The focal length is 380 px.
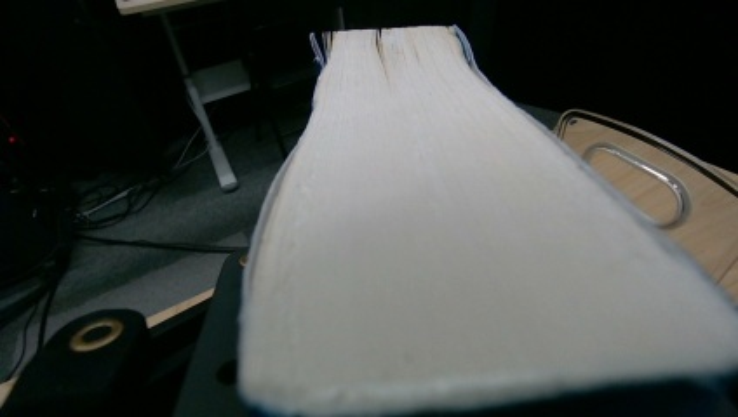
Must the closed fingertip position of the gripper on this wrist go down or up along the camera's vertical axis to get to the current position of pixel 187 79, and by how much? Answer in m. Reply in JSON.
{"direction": "up", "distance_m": 0.556}

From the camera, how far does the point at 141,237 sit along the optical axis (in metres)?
1.435

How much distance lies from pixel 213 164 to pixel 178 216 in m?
0.360

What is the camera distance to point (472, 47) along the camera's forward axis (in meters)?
1.402

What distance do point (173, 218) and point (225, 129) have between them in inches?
25.64

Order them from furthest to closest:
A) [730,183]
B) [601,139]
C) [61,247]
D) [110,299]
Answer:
1. [61,247]
2. [110,299]
3. [601,139]
4. [730,183]

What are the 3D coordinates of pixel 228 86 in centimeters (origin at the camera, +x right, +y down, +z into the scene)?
(-63.8, -56.0, 171.3)

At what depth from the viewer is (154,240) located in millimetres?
1412

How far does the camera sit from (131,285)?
125.1 cm

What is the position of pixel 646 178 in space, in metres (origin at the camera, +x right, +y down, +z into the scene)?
(0.326, -0.036, 0.440)

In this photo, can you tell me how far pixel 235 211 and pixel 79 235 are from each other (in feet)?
2.024

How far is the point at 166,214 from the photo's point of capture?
1523mm

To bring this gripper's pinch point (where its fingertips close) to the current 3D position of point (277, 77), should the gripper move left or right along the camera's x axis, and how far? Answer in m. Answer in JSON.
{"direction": "left", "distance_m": 0.365}

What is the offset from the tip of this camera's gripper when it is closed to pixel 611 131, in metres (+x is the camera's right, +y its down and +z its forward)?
(0.329, -0.111, 0.412)

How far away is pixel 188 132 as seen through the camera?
1.865 metres

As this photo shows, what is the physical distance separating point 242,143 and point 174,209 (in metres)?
0.512

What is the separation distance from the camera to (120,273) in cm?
129.7

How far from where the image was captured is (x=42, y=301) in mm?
1241

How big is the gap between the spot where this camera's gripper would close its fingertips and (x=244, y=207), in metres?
1.491

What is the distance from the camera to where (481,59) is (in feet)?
4.587

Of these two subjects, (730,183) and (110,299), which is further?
(110,299)

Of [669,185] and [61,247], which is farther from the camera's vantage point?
[61,247]

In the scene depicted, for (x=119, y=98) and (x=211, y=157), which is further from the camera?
(x=211, y=157)

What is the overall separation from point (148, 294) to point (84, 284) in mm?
266

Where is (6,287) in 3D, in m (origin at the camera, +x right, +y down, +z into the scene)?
(-1.209, 0.263, 1.251)

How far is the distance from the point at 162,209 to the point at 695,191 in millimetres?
1663

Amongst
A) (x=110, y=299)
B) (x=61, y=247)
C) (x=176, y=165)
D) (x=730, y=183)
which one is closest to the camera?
(x=730, y=183)
